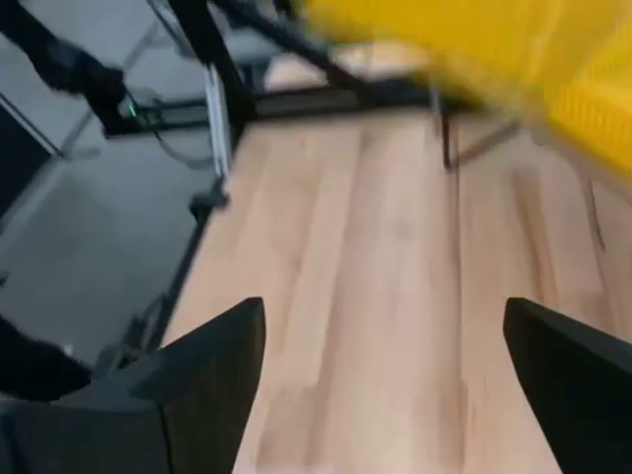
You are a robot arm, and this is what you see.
**i need the depth for the surface at (82, 348)
(in m)**
1.58 m

**i need the depth for the surface at (233, 152)
(in m)**
0.68 m

**i need the depth for the surface at (112, 145)
(in m)**
2.37 m

